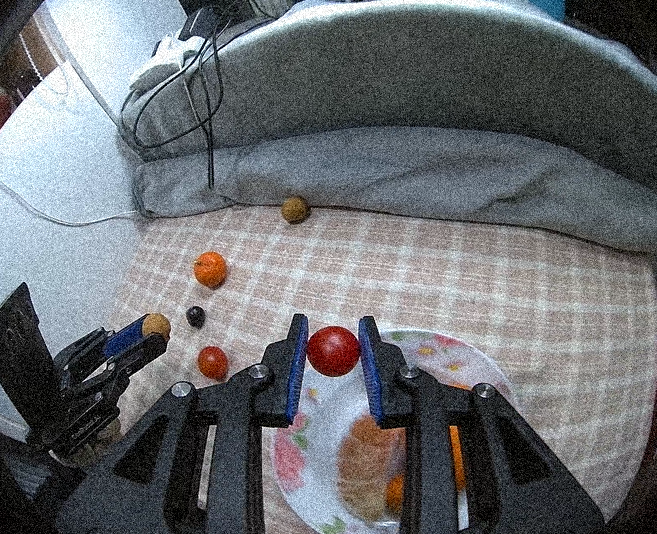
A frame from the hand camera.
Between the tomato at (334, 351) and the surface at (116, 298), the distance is 45.8 centimeters.
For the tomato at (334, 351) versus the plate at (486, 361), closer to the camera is the tomato.
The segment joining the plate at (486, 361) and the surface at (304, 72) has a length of 28.9 centimeters.
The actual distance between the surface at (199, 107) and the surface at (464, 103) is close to 30.6 centimeters.
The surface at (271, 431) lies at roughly 18.9 centimeters from the camera.
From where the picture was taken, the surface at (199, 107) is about 25.1 centimeters away.
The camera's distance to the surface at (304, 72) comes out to 19.2 centimeters.
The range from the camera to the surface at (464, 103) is 17.3 centimeters.
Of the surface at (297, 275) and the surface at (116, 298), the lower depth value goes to the surface at (297, 275).
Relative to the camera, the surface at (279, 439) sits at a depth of 15.7 centimeters.
